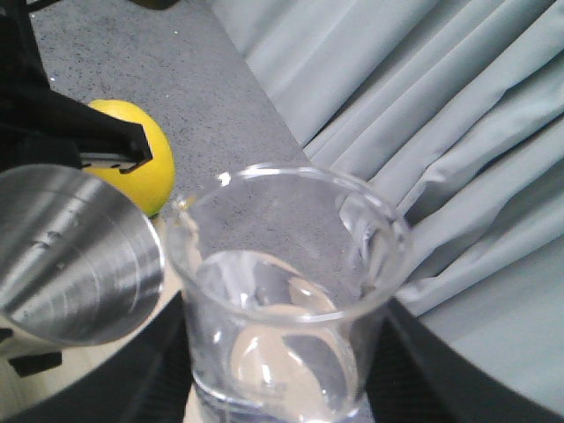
depth from camera for point (523, 173)
Use cm. Leave out the unit. 47.1
What's the range from the camera to point (150, 166)? Use cm. Leave out the unit. 28.5
Which is the more distant of point (515, 117) and point (129, 382)? point (515, 117)
Tell me the distance from the viewpoint to point (121, 215). Use cm. Leave out the unit. 11.9
